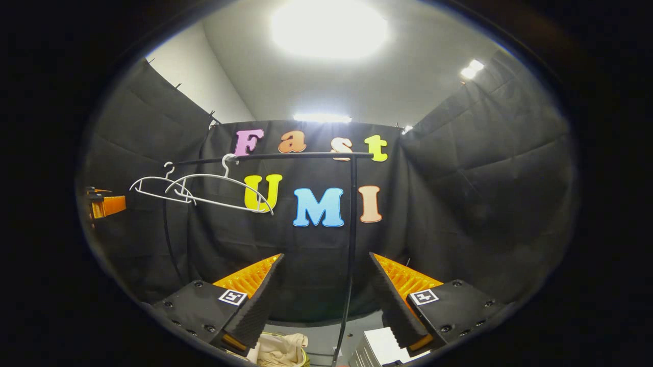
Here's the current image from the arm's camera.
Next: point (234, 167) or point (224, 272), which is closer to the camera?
point (224, 272)
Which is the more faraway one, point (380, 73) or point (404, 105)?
point (404, 105)
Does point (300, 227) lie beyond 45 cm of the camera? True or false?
true
